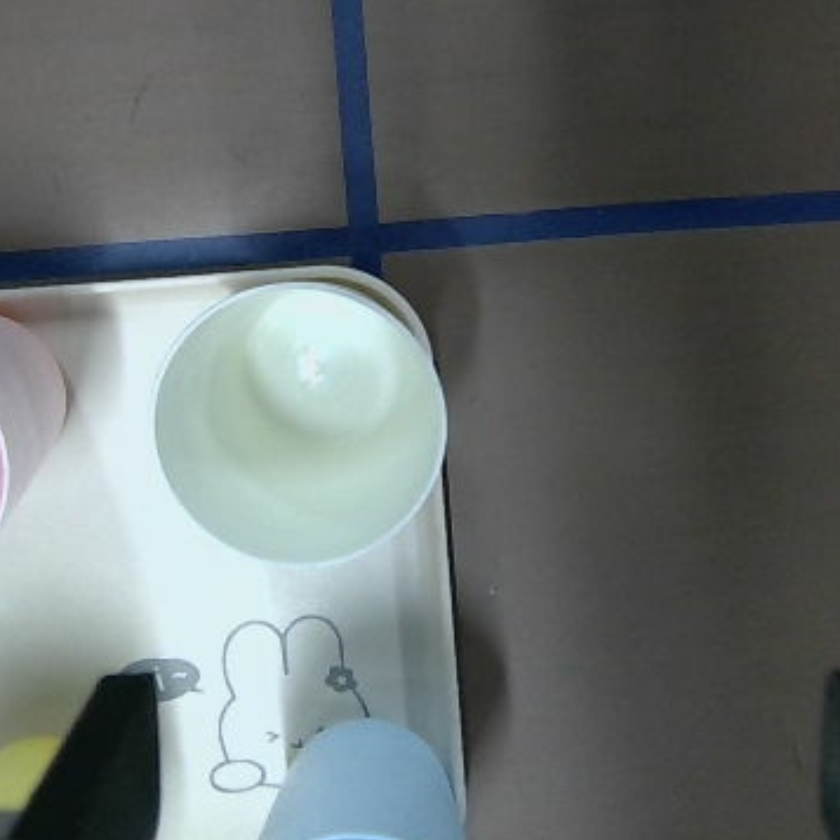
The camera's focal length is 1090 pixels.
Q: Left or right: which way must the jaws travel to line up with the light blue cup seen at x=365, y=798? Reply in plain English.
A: To line up with the light blue cup seen at x=365, y=798, the gripper must shift left.
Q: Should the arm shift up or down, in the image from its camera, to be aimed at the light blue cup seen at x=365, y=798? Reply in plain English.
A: Aiming the end effector at the light blue cup seen at x=365, y=798 requires, in the camera image, a move down.
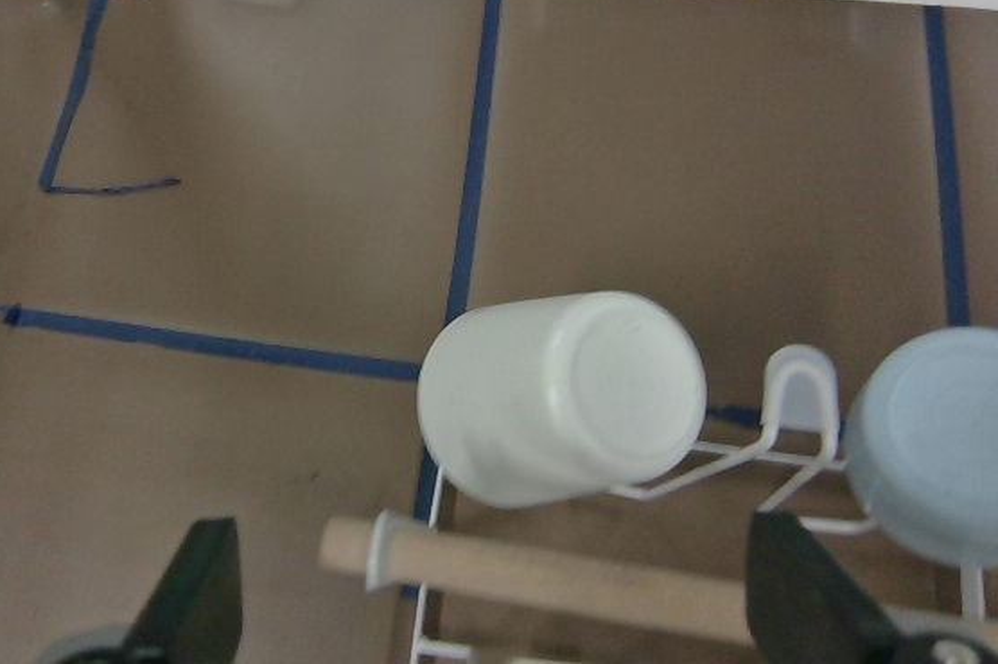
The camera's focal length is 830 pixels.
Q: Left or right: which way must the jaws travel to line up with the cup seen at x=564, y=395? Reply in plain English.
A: To line up with the cup seen at x=564, y=395, the gripper must shift right.
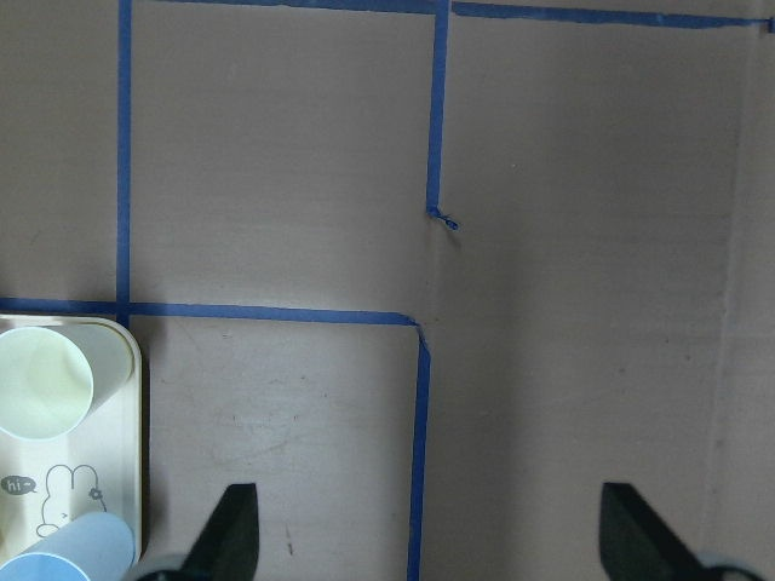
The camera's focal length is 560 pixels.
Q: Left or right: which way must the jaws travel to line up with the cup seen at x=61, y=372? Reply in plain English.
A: To line up with the cup seen at x=61, y=372, the gripper must shift left.
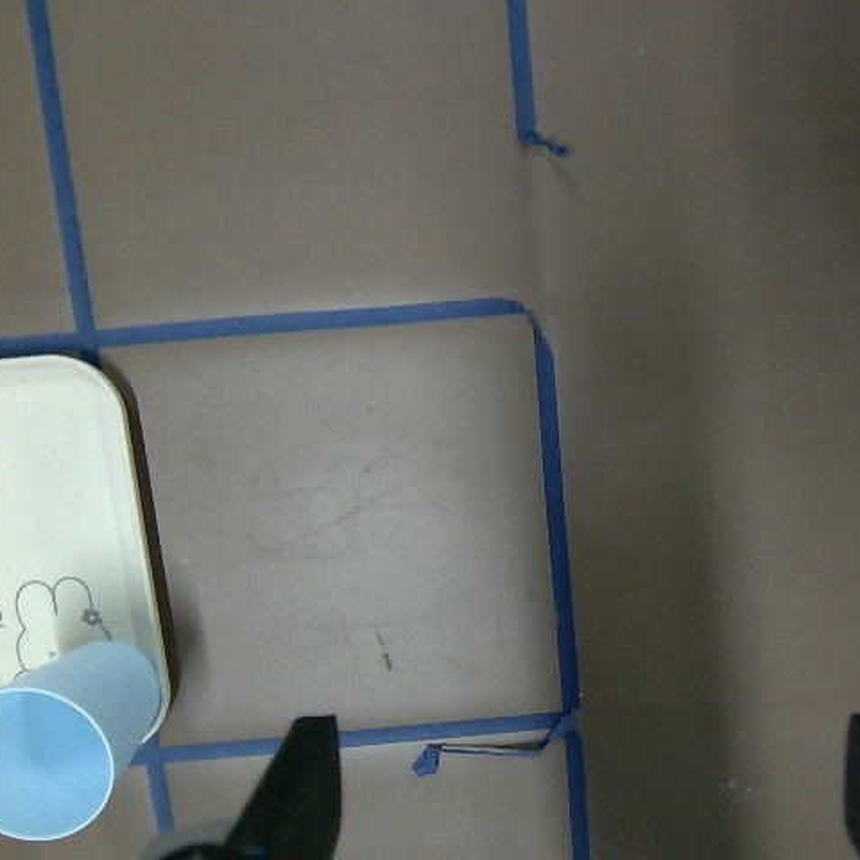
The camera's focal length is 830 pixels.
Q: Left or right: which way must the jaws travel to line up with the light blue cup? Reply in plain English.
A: To line up with the light blue cup, the gripper must shift left.
